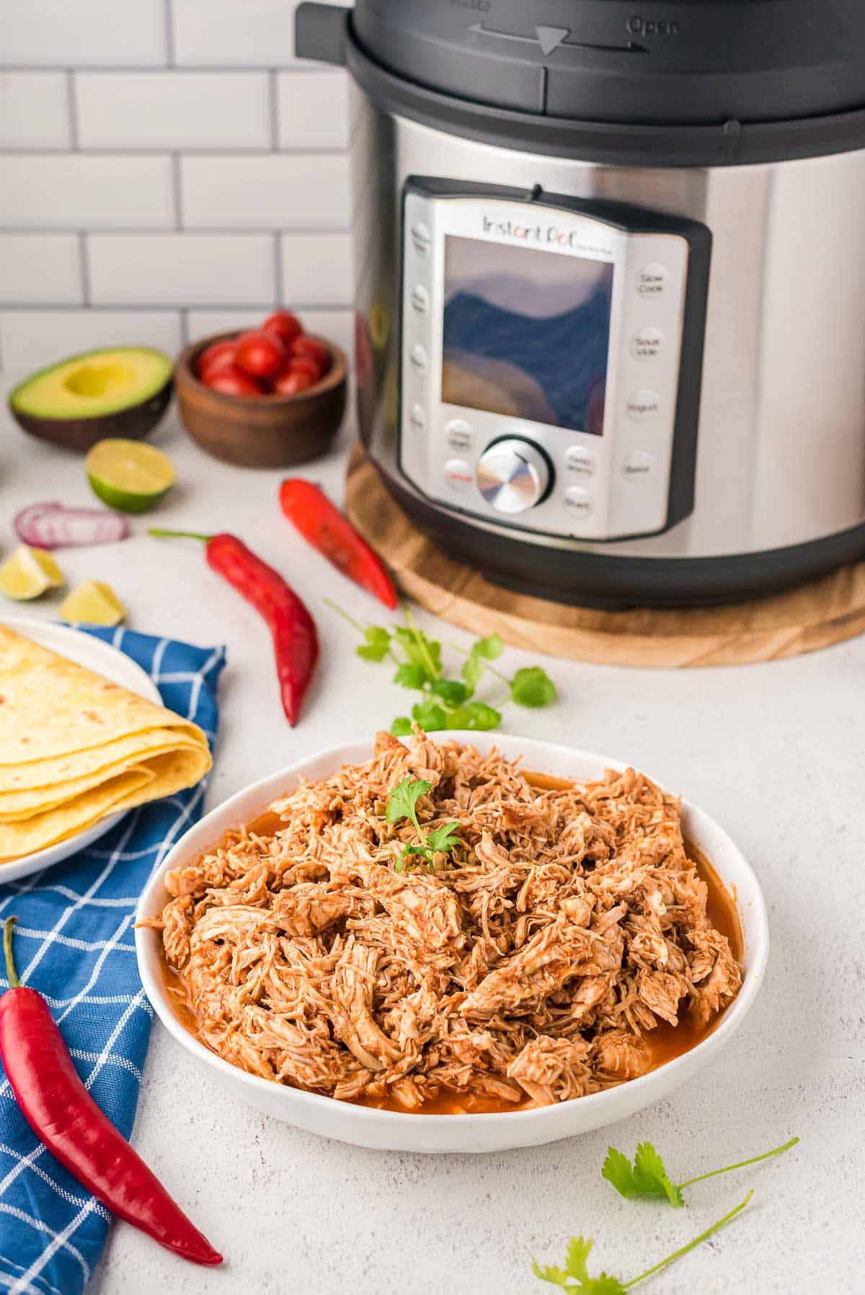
Which is nearer to the camera, would you say: the white oval bowl at (457, 1127) or the avocado half at (95, 397)?
The white oval bowl.
how wide the wooden bowl at (261, 413) is? Use m.
0.094 meters.
Compute the depth of the wooden bowl at (261, 413) in camera coordinates. Use m.
1.248 meters.
What's the grasp width for the red chili pepper at (270, 606)? Use m.
0.019 meters.
the depth at the sliced red onion ring? Use m.
1.207 meters.
